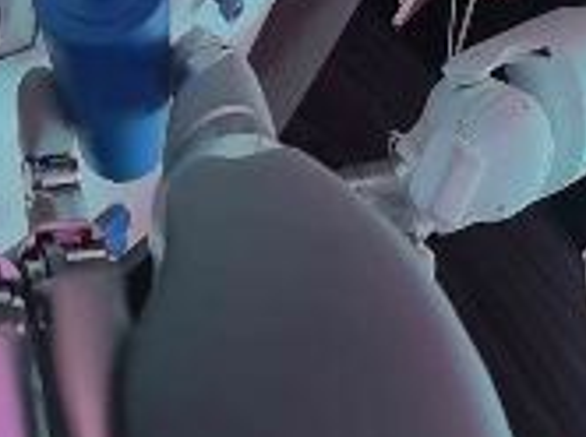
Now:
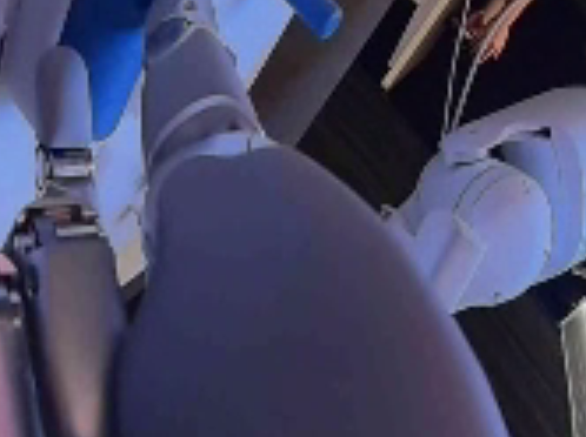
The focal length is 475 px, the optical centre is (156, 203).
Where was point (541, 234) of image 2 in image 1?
[542, 150]
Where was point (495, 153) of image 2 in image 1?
[496, 74]
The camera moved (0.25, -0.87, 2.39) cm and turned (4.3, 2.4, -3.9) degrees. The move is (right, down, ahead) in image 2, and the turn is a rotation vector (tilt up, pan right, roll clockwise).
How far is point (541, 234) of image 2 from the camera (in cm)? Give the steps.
In image 1: (542, 150)
Lens distortion: too large to triangulate
Depth ≈ 26.2 cm
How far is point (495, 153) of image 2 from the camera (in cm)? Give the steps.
In image 1: (496, 74)
Lens distortion: too large to triangulate
Depth ≈ 29.7 cm
